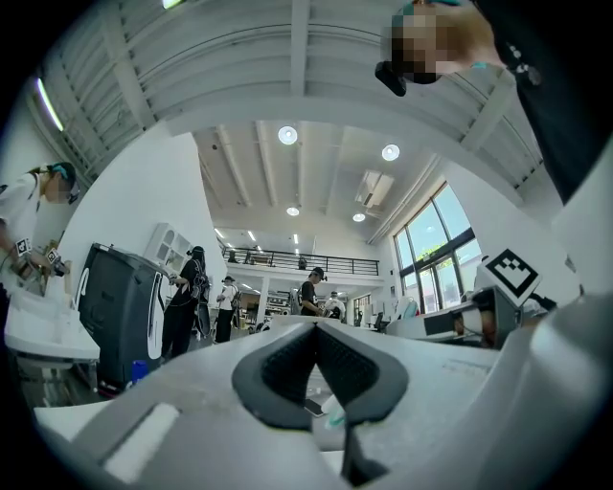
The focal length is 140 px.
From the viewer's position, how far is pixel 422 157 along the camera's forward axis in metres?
3.351

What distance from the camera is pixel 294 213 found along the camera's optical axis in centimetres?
556.4

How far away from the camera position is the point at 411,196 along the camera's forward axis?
4.072 meters

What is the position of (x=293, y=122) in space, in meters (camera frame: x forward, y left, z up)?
(3.577, 0.520, 3.837)

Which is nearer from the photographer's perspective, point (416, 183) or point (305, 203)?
point (416, 183)

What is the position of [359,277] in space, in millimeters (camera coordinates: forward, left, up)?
(5907, -2089, -1236)

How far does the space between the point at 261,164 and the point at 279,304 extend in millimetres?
5616

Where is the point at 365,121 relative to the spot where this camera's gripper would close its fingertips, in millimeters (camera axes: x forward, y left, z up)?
(808, -443, 1105)

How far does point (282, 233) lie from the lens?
6357 millimetres

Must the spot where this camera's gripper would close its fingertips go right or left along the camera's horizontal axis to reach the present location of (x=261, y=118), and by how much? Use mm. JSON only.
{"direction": "left", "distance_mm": 436}

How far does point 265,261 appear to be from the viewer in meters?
6.198

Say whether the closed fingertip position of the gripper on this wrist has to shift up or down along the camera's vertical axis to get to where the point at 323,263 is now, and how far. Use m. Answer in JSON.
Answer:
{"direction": "down", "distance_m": 0.620}

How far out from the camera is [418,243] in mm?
4353

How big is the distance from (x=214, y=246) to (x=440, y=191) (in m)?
6.668

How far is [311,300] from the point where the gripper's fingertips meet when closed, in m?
1.924

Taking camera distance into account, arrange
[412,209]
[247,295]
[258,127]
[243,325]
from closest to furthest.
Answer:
[258,127] < [412,209] < [243,325] < [247,295]

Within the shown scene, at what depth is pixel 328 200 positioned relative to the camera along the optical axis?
6.140 m

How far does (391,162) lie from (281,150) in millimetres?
3843

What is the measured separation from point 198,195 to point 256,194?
3.979 metres

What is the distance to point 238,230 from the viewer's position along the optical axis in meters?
6.362

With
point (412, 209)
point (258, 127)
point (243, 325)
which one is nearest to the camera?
point (258, 127)

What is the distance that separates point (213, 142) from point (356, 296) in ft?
28.989

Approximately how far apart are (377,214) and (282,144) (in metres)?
4.572

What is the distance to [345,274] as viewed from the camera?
5.936 metres

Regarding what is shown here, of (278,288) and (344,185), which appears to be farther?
(278,288)

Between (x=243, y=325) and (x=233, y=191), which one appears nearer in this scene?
(x=243, y=325)

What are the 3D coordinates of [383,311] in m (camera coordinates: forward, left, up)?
(5.318, -3.013, -2.626)
